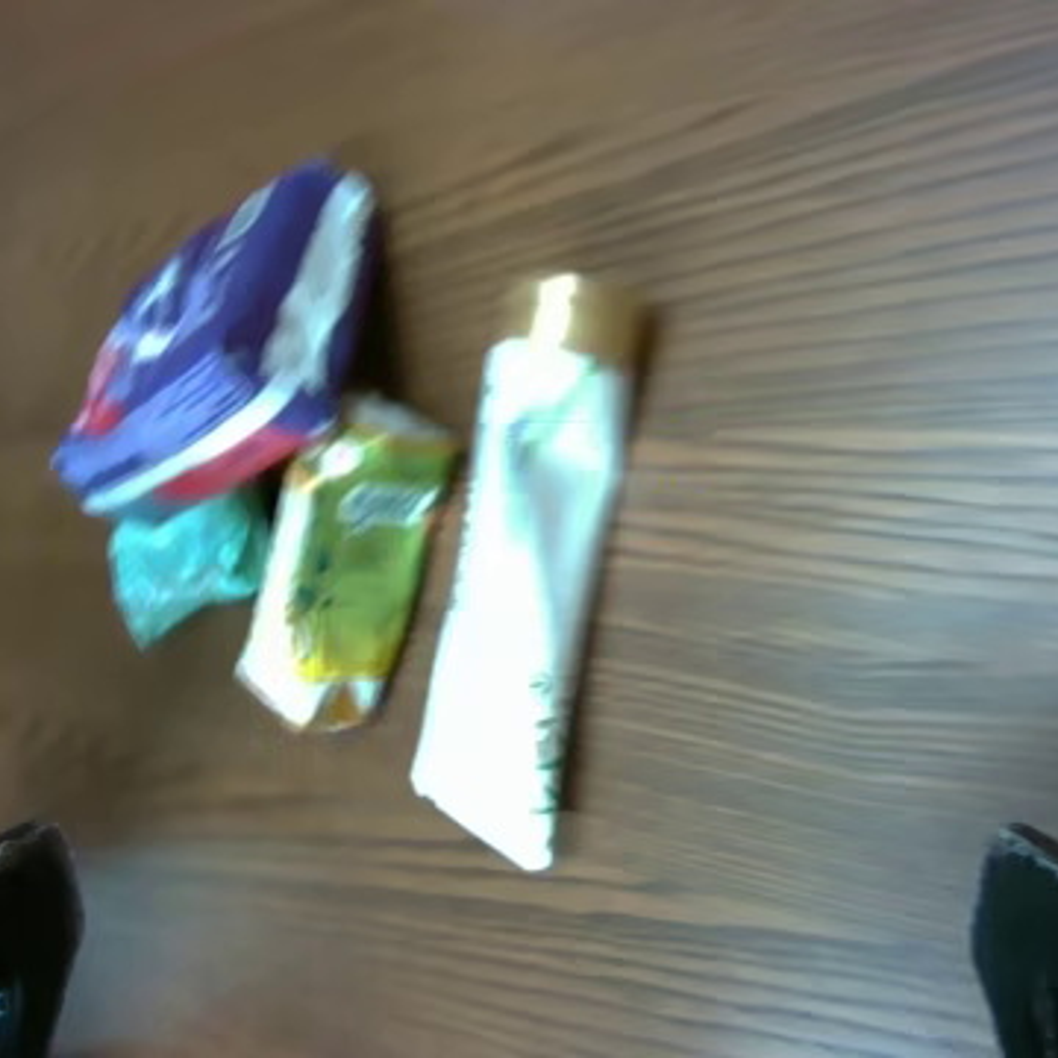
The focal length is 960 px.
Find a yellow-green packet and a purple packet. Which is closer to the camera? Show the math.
Yellow-green packet: pixel (362, 495), depth ~ 37.4 cm
Purple packet: pixel (213, 392), depth ~ 33.7 cm
Comparison: 33.7 < 37.4
Closer: purple packet
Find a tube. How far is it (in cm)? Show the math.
Pixel: (551, 412)
Edges: (478, 836), (579, 278)
Size in the image = sqrt((579 - 478)**2 + (836 - 278)**2) = 567 px
True size ~ 21.2 cm
Distance from the camera = focal length * true size / size in the image = 960 * 21.2 / 567 = 35.9 cm
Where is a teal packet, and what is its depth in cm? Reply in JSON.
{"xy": [192, 556], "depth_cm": 44.5}
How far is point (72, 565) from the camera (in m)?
0.549
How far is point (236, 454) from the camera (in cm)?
35.8
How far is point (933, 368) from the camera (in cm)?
30.7
